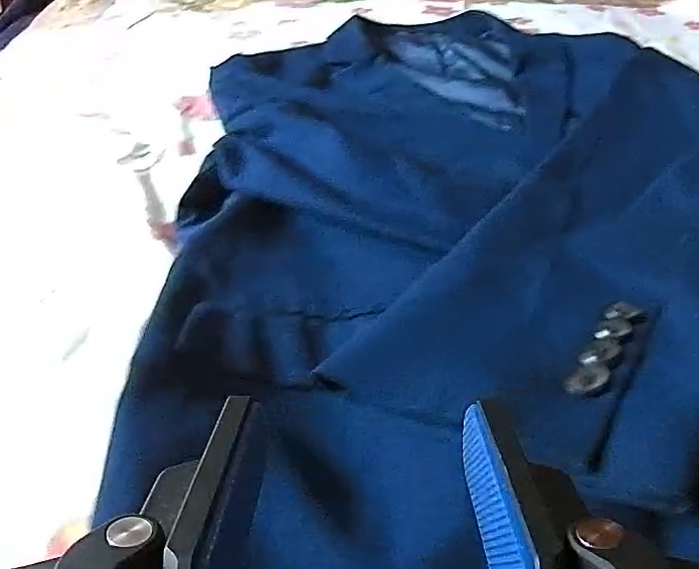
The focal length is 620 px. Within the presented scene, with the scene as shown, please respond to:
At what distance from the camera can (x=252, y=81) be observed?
491mm

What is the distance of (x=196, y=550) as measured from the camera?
7.6 centimetres

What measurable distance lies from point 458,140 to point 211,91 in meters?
0.224

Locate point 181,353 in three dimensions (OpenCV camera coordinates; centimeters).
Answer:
(-5.6, 2.3, 20.5)

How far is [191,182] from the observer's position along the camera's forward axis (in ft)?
1.193

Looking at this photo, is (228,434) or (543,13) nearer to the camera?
(228,434)

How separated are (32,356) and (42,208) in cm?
16.1

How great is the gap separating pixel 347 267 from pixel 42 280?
0.518 feet

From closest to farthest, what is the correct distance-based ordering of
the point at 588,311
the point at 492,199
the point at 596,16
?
the point at 588,311 < the point at 492,199 < the point at 596,16

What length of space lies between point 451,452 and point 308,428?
1.78 inches

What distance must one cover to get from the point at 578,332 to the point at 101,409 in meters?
0.172

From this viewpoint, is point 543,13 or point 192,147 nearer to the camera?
point 192,147

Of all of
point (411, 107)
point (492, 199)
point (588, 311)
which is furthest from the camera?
point (411, 107)

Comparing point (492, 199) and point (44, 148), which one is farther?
point (44, 148)

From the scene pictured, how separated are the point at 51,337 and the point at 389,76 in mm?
370

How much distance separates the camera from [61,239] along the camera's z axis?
337 mm

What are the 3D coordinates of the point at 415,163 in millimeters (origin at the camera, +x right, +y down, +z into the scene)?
(37, -67, 349)

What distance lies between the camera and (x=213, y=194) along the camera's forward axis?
356 millimetres

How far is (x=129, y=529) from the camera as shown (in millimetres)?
77

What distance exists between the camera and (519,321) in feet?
0.696

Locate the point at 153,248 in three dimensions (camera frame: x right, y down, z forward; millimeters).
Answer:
(-102, -18, 319)

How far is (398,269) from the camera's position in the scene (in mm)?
279

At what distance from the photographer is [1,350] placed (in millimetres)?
251
